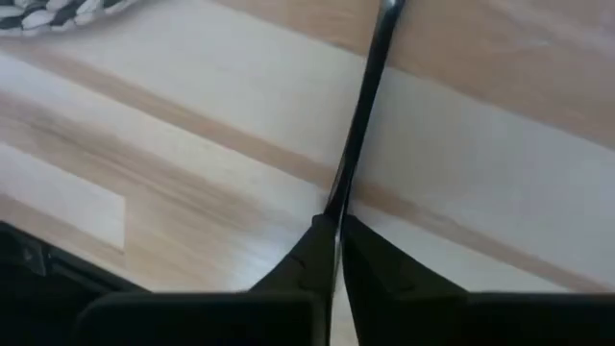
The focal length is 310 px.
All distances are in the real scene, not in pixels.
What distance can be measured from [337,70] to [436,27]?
2.5 cm

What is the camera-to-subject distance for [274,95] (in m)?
0.09

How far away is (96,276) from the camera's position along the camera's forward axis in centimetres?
16.2

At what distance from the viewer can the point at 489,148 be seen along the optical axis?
79 millimetres

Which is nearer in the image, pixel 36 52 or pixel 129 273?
pixel 36 52

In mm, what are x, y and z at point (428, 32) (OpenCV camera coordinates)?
(28, -33, 73)

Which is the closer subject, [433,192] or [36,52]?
[433,192]

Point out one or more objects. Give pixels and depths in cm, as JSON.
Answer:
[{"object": "thin dark utensil handle", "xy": [365, 107], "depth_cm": 8.5}]

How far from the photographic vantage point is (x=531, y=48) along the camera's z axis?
0.07m

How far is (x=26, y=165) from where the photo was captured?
0.474ft

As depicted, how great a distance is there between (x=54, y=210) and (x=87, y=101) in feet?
0.24

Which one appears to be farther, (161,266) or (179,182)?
(161,266)

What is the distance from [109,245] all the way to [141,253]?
21 mm

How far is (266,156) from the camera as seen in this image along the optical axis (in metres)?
0.10

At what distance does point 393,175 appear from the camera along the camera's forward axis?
90 millimetres

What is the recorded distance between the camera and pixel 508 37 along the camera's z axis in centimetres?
6.8

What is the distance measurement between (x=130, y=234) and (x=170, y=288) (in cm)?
3.2

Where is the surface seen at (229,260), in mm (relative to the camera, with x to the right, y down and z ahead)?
(-33, 36, 128)
